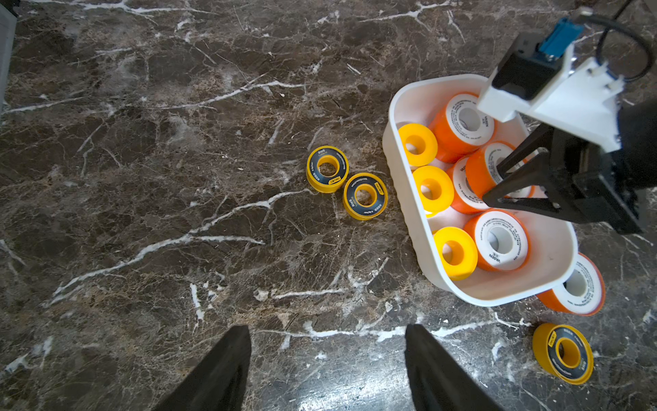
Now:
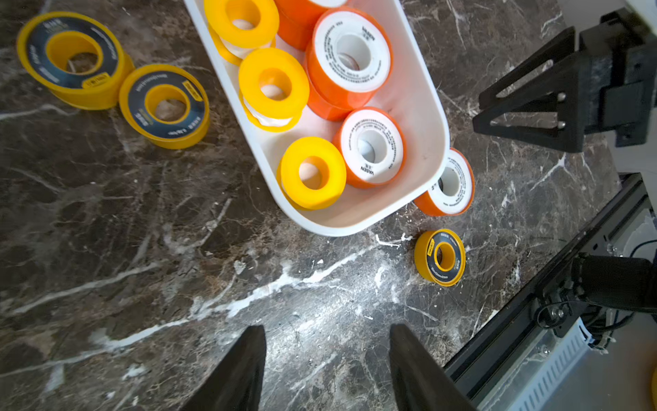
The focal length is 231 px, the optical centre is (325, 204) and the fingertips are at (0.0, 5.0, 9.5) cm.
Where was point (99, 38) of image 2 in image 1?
[339, 158]
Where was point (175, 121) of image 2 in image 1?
[367, 205]
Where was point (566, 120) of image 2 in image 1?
out of view
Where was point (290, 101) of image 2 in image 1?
[439, 201]
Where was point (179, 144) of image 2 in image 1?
[365, 218]
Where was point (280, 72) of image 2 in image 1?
[435, 181]
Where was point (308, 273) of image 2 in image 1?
[436, 327]
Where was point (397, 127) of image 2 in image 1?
[523, 228]
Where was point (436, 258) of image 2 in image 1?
[558, 351]
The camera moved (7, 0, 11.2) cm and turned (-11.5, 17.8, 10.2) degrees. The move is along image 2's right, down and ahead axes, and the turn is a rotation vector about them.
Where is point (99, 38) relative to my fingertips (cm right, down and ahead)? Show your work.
Same point in image 1: (339, 158)
Lens distortion: small
Without the rotation = (339, 158) rotated by (11.5, -17.8, -10.2) degrees = (251, 109)
Disparity in x = 251 − 99 = 152 px
Pixels from centre = 251 − 325 = -74 px
Depth = (focal length × move right − pixels from centre × move ahead) / disparity = (231 × 7 − (-74) × 11.2) / 152 = (1617 − (-828.8)) / 152 = 2445.8 / 152 = 16.1 cm
Right of the camera ≈ -15.9 cm
Down from the camera ≈ -11.0 cm
From the fingertips = (right, down, depth) − fingertips = (-15.9, -11.0, 16.1) − (0.0, 5.0, 9.5) = (-15.9, -16.0, 6.6) cm
If I closed now, would that point be between the fingertips? no
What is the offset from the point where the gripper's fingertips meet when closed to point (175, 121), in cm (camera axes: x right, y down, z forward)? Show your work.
Same point in image 1: (367, 205)
Lens distortion: small
Without the rotation = (367, 205) rotated by (11.5, -17.8, -10.2) degrees = (290, 157)
Disparity in x = 290 − 175 = 115 px
Pixels from centre = 290 − 325 = -35 px
Depth = (focal length × move right − pixels from centre × move ahead) / disparity = (231 × 7 − (-35) × 11.2) / 115 = (1617 − (-392)) / 115 = 2009 / 115 = 17.5 cm
Right of the camera ≈ -11.5 cm
Down from the camera ≈ -5.9 cm
From the fingertips = (right, down, depth) − fingertips = (-11.5, -5.9, 17.5) − (0.0, 5.0, 9.5) = (-11.5, -10.9, 8.0) cm
If I closed now, would that point be between the fingertips? no
